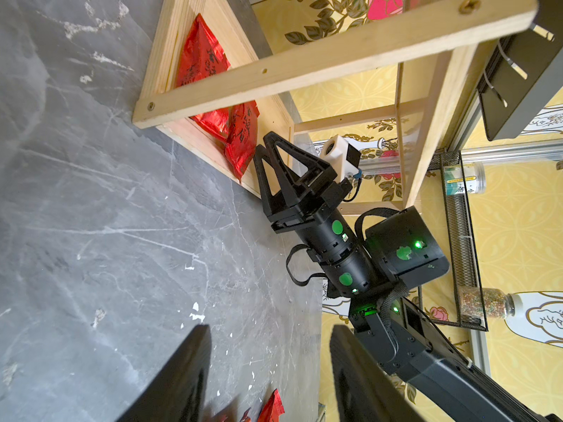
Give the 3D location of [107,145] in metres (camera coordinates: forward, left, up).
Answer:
(0.160, 0.125, 0.044)

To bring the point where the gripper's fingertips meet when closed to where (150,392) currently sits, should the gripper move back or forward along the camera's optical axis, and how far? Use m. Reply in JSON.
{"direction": "back", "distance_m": 0.033}

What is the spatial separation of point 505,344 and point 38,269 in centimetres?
93.9

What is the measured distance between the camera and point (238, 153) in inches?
9.56

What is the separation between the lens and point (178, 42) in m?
0.194

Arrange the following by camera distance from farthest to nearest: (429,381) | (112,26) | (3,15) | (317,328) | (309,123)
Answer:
(317,328) → (309,123) → (429,381) → (112,26) → (3,15)

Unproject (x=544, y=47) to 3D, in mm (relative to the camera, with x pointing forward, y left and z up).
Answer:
(321, -338, 198)

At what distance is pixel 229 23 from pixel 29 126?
0.784 ft

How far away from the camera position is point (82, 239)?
145mm

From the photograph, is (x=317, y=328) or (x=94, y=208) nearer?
(x=94, y=208)

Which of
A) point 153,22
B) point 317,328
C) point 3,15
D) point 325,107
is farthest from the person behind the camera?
point 317,328

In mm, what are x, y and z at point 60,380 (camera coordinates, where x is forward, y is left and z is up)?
(133, 131, -94)

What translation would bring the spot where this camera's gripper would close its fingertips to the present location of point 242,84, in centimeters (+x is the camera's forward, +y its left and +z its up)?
(4.2, 1.7, 11.9)

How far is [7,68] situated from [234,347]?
31.1cm

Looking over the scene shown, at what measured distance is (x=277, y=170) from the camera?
250mm

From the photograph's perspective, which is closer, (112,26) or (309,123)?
(112,26)

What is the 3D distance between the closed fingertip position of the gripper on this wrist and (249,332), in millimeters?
269

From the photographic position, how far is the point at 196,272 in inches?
9.51

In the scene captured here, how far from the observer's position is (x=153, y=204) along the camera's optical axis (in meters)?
0.194

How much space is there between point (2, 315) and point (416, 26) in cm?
23.6

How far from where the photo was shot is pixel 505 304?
0.577m

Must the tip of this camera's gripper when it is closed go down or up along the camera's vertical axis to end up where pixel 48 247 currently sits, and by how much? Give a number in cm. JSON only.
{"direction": "up", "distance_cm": 2.8}

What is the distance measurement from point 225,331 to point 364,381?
252 mm

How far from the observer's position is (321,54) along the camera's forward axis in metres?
0.121

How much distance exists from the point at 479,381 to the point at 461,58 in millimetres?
302

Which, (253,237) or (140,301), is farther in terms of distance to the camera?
(253,237)

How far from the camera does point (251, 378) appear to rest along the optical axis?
1.121ft
